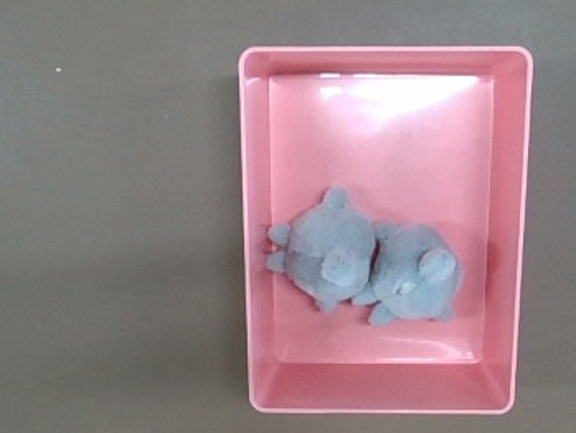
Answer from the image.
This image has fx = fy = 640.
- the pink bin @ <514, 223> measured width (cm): 25
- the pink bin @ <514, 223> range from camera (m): 0.57
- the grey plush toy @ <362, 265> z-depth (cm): 59
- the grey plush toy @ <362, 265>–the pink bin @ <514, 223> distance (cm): 14
